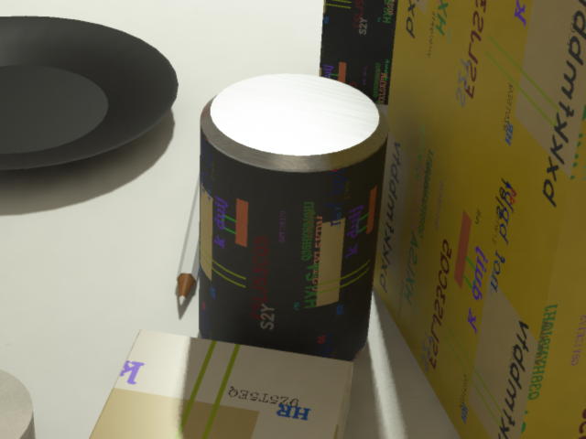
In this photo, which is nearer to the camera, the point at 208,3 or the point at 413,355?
the point at 413,355

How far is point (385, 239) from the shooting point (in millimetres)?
564

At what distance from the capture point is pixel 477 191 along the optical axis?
461 millimetres

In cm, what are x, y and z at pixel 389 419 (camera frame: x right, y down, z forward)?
(3.9, 8.1, 51.4)

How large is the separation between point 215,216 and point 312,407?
0.083m

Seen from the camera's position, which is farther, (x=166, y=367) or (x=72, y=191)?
(x=72, y=191)

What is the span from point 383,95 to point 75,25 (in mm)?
193

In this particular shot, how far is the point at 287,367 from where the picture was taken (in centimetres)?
49.6

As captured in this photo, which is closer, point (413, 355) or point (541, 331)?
point (541, 331)

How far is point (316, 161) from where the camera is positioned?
0.470 m

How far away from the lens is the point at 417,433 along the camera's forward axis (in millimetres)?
508

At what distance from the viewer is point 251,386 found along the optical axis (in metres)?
0.486

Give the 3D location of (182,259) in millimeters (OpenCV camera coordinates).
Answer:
(-51, 18, 588)

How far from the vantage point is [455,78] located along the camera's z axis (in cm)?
46.8

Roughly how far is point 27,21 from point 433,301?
370 millimetres

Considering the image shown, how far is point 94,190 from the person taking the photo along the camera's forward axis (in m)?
0.647

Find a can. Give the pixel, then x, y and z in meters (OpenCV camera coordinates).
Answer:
[289,214], at (-0.001, -0.002, 0.479)
